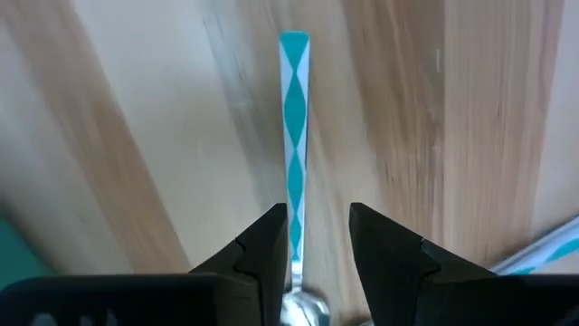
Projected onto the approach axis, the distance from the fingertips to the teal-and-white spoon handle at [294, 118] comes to 0.6 inches.
